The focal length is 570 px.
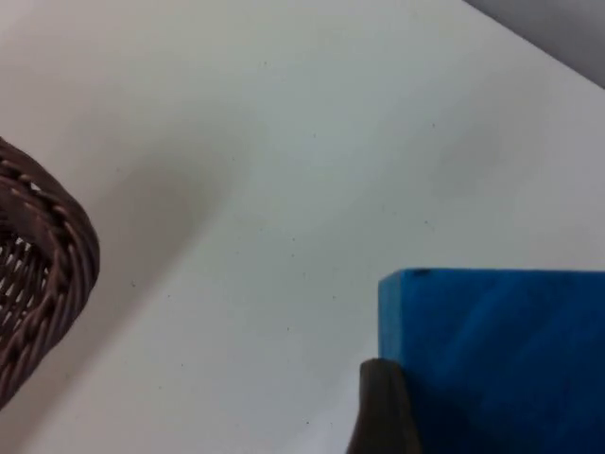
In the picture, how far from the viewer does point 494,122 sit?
415mm

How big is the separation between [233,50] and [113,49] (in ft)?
0.294

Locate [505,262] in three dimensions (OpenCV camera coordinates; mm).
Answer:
(139, 13, 394)

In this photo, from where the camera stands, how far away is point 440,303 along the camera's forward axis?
116mm

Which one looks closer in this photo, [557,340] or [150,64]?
[557,340]

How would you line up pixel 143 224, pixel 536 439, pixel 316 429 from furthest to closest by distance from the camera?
pixel 143 224 > pixel 316 429 > pixel 536 439

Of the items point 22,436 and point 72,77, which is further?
point 72,77

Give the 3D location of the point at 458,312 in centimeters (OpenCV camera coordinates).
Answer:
(3.1, 1.4, 11.5)

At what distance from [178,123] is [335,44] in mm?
130

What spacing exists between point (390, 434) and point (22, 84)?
438mm

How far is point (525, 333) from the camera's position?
11.2 cm

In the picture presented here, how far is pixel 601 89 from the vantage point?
1.370 ft

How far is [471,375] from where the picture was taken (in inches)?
4.37

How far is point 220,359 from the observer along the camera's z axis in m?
0.386

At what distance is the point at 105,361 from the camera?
1.274 feet

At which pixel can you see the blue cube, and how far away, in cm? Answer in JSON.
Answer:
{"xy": [500, 358], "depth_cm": 11.1}

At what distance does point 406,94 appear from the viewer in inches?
16.60
